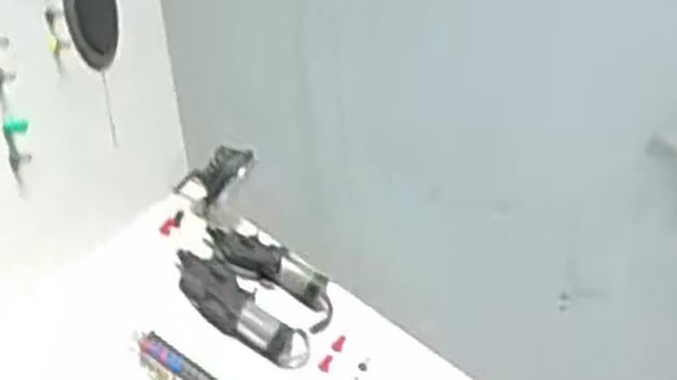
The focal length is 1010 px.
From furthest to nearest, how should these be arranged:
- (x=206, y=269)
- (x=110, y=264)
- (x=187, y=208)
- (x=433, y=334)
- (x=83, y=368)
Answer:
1. (x=433, y=334)
2. (x=187, y=208)
3. (x=206, y=269)
4. (x=110, y=264)
5. (x=83, y=368)

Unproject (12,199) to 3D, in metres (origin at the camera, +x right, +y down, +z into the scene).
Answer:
(-0.296, 0.009, 0.912)

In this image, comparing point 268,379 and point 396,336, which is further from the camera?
point 396,336

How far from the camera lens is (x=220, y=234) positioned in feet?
4.108

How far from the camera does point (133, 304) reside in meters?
1.032

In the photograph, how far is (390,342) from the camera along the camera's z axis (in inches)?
51.22

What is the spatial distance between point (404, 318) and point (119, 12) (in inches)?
33.91

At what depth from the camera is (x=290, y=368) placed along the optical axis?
3.722ft

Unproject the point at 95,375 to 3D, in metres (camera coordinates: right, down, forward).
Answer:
(-0.227, 0.173, 0.931)

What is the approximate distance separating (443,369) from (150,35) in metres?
0.575

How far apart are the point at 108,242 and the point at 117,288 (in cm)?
5.5

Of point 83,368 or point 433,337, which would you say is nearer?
point 83,368

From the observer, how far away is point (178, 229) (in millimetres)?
1218

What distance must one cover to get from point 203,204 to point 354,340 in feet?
0.883

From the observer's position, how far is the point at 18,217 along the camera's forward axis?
92.5cm

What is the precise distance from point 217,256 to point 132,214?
0.125 metres

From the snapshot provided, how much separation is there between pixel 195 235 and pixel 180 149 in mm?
170

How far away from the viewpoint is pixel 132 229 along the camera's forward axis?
1116 millimetres

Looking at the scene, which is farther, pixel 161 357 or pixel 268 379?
pixel 268 379

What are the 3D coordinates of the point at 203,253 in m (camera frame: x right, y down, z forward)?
(-0.160, 0.075, 1.191)

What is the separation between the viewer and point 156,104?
1291 millimetres

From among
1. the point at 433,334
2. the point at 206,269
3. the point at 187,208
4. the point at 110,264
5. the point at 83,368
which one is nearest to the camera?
the point at 83,368

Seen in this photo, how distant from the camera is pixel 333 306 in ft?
4.174
